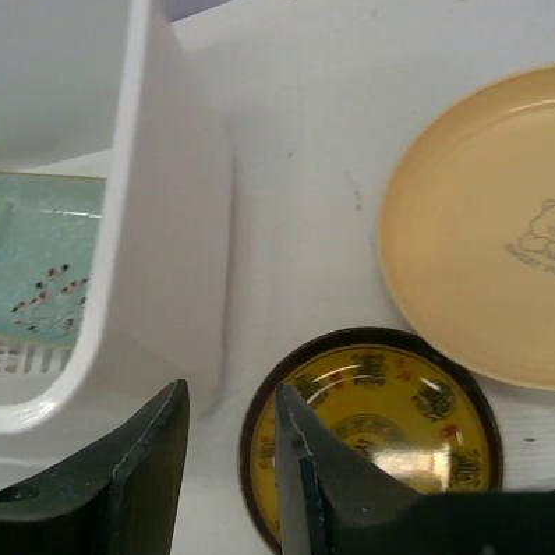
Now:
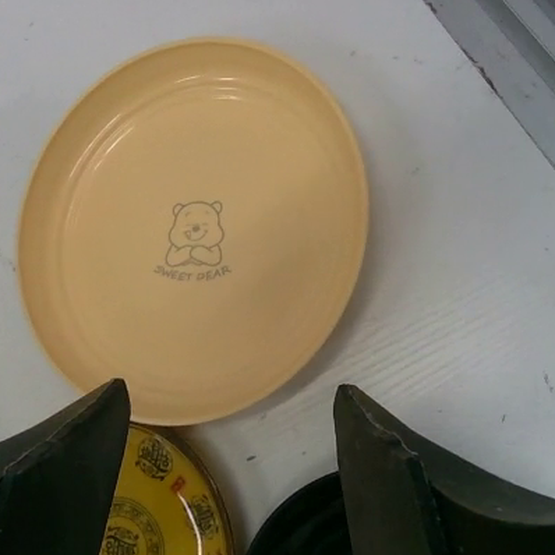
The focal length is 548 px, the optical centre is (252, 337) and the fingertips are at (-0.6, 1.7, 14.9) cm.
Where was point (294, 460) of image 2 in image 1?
out of view
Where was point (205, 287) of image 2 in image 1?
[550, 279]
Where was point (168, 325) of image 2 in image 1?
[496, 295]
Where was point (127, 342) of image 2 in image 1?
[448, 293]
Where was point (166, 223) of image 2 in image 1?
[532, 212]
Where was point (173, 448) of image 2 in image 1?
[464, 398]
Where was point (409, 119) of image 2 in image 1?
out of view
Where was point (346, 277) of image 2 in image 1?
out of view
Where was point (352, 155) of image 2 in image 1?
out of view
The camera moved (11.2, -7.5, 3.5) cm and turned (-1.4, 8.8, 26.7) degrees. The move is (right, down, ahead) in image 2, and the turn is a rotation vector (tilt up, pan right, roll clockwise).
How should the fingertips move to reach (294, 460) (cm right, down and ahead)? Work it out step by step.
Match in image 1: out of view, so can't triangulate
Depth ~ 26.7 cm
Right of the camera = (x - centre x) * depth / focal length = (294 - 252) * 26.7 / 548 = 2.0 cm
Down from the camera = (y - centre y) * depth / focal length = (460 - 337) * 26.7 / 548 = 6.0 cm
Offset = (right, down, depth) - fingertips = (2.0, 6.0, 26.7) - (-0.6, 1.7, 14.9) = (2.6, 4.3, 11.8) cm
If I closed now, would that point be between the fingertips? no
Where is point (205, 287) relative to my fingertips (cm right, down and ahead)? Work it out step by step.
Match in image 1: (550, 279)
Lens distortion: small
With the camera's turn undone = (550, 279) rotated by (1.4, -8.8, -26.7) degrees = (397, 168)
Disparity in x = 397 - 205 = 192 px
Pixels from centre = 397 - 252 = 145 px
Depth = (focal length * move right - pixels from centre * move ahead) / disparity = (548 * 11.2 - 145 * 3.5) / 192 = (6137.6 - 507.5) / 192 = 5630.1 / 192 = 29.3 cm
Right of the camera = (x - centre x) * depth / focal length = (205 - 252) * 29.3 / 548 = -2.5 cm
Down from the camera = (y - centre y) * depth / focal length = (287 - 337) * 29.3 / 548 = -2.7 cm
Offset = (right, down, depth) - fingertips = (-2.5, -2.7, 29.3) - (-0.6, 1.7, 14.9) = (-1.9, -4.4, 14.4) cm
If I closed now, would that point be between the fingertips? no
